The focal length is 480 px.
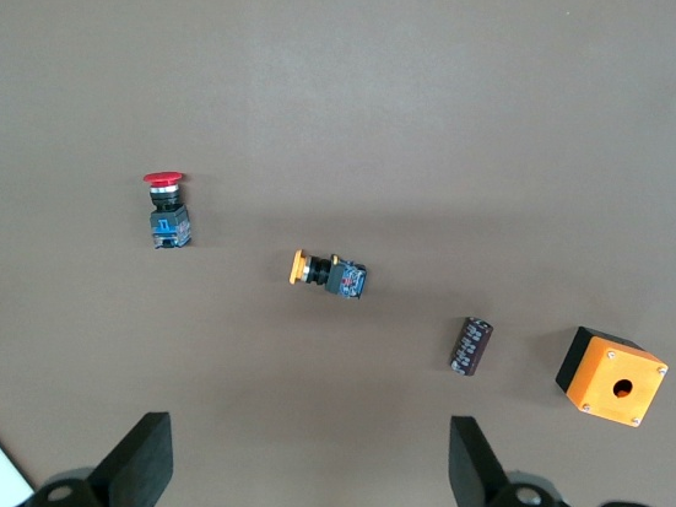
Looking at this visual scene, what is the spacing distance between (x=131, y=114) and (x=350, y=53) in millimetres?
240

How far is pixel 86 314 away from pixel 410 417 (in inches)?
16.05

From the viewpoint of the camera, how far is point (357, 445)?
59.2cm

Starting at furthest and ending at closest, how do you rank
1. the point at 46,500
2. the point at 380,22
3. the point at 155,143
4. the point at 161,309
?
1. the point at 161,309
2. the point at 155,143
3. the point at 380,22
4. the point at 46,500

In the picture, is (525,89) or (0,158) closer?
(525,89)

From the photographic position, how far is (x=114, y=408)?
0.59 meters

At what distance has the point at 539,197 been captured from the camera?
0.52m

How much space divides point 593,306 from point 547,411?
142mm

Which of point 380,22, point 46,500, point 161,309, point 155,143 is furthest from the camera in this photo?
point 161,309

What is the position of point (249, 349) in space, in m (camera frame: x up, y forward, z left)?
(-0.114, 0.566, 0.105)

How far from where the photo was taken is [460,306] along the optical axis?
0.55 m

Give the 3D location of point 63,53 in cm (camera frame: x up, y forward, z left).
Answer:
(20.9, 49.6, 28.6)

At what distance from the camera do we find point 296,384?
575 mm

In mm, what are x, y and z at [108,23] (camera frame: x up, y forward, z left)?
(236, 488, 235)

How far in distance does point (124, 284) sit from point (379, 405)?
33.5 cm

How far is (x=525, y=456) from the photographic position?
590 mm

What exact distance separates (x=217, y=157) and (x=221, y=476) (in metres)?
0.40

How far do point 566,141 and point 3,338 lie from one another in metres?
0.69

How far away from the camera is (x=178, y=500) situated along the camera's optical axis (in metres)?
0.62

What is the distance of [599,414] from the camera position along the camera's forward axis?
0.50 meters

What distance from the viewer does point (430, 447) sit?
0.59 meters

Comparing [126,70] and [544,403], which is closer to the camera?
[126,70]

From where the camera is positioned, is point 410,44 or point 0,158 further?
point 0,158
